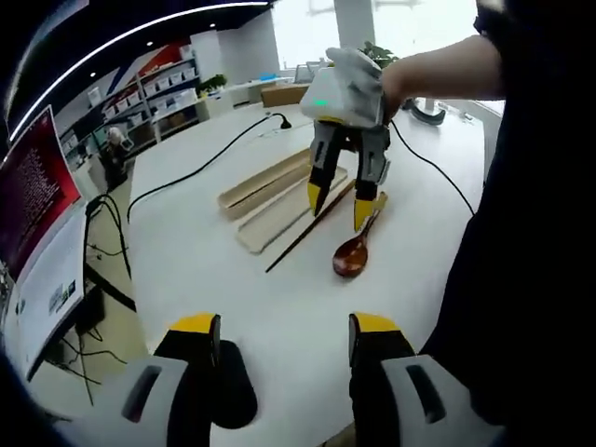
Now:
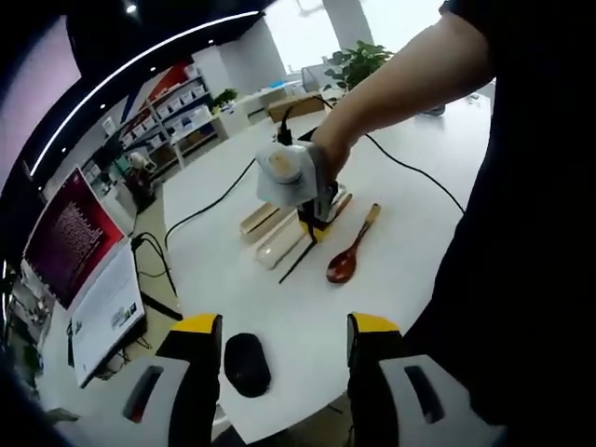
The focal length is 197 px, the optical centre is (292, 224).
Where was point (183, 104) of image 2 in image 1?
[171, 85]
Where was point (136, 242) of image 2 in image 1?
[92, 205]
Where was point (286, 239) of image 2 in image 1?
[277, 219]
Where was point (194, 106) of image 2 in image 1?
[181, 88]
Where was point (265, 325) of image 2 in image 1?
[245, 325]
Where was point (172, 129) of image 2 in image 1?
[155, 109]
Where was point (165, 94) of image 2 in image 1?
[155, 71]
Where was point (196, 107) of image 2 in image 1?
[183, 90]
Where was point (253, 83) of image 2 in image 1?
[244, 74]
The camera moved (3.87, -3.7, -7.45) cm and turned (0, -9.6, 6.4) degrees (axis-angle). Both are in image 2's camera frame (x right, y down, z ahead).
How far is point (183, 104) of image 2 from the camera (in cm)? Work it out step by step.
In image 1: (171, 85)
Lens distortion: too large to triangulate
Depth ≈ 356.2 cm
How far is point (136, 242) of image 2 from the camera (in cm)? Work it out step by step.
In image 1: (92, 205)
Lens distortion: too large to triangulate
Depth ≈ 35.1 cm
